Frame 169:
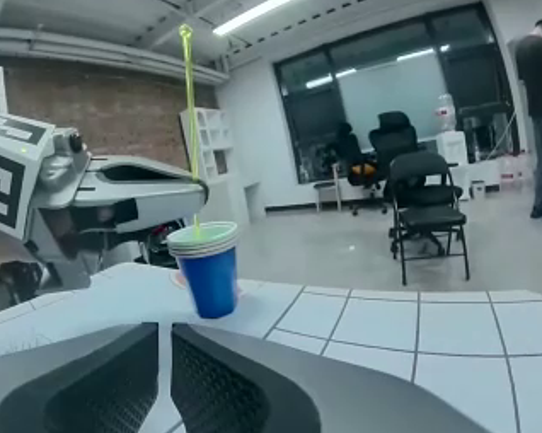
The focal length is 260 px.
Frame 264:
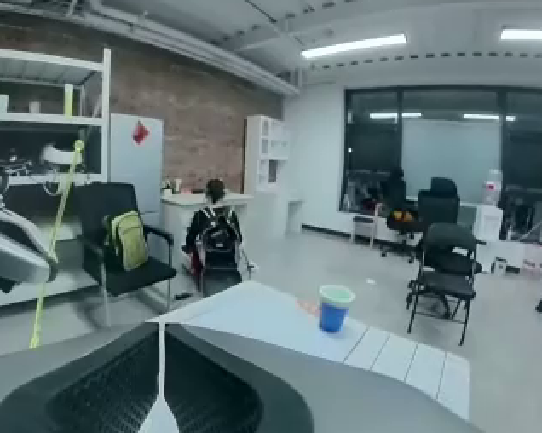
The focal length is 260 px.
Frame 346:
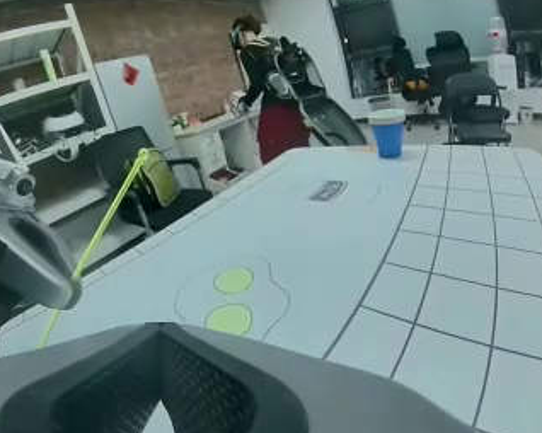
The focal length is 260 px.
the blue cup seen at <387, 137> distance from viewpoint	53cm.
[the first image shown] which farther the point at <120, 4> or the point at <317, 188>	The point at <317, 188>.
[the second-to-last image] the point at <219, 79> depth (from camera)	337cm.
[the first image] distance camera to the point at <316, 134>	441cm.
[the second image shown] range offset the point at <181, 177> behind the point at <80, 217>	174cm.
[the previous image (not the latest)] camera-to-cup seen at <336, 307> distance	56cm.
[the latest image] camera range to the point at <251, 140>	318cm.
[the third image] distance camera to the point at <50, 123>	122cm.
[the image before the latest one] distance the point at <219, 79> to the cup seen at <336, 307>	362cm.
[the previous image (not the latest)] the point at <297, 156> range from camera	501cm.
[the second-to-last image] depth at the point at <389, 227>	391cm.
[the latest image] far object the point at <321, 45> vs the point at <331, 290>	The point at <321, 45>.
